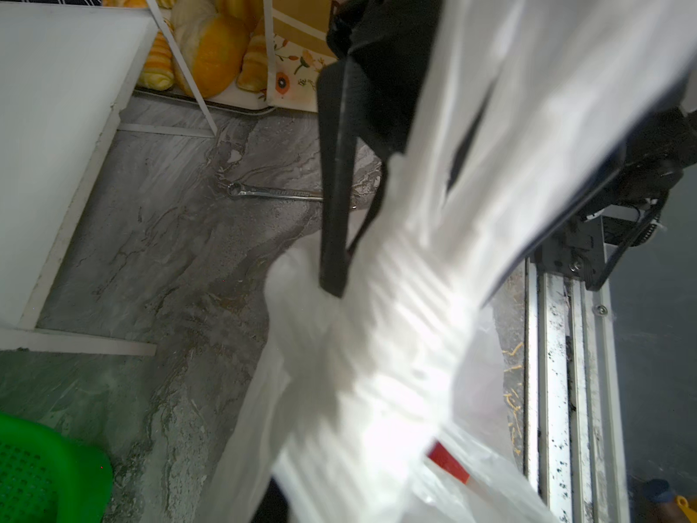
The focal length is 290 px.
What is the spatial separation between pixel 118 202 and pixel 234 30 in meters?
0.29

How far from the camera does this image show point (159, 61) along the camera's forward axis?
384 millimetres

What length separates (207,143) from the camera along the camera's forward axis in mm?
399

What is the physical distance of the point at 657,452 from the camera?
329 mm

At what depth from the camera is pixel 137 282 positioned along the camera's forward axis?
1.101ft

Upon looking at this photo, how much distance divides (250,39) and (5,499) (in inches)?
23.37

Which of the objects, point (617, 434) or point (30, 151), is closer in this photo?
point (30, 151)

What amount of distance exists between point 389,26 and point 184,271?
0.34 m

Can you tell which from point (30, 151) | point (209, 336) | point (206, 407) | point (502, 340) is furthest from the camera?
point (502, 340)

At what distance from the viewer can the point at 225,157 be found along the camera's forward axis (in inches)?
15.53

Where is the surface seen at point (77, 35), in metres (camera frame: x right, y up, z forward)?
(-0.249, 0.195, 0.234)

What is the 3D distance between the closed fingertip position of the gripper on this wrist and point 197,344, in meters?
0.28

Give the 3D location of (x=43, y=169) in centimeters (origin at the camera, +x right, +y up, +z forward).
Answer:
(-23.1, 6.5, 19.5)

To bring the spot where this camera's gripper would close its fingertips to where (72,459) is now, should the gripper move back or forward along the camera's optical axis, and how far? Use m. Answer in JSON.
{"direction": "forward", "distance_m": 0.111}

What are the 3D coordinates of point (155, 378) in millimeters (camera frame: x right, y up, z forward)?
(-214, -120, 309)

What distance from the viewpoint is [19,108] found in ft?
0.68

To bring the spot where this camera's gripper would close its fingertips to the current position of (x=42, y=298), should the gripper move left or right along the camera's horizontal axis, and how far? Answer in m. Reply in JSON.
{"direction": "left", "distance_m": 0.195}

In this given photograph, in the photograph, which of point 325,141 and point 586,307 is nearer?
point 325,141

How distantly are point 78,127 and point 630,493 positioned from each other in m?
0.57

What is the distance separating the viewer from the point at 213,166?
389 millimetres

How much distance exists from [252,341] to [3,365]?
28.2 centimetres

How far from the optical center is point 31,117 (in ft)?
0.68

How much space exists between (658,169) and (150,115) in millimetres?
595

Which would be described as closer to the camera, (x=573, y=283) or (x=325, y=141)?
(x=325, y=141)

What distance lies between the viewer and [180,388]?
1.011ft

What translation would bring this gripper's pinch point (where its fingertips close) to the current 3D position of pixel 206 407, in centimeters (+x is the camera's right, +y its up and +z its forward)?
(-14.1, -9.9, 20.9)

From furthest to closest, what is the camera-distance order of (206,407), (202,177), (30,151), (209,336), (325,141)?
1. (202,177)
2. (209,336)
3. (206,407)
4. (30,151)
5. (325,141)
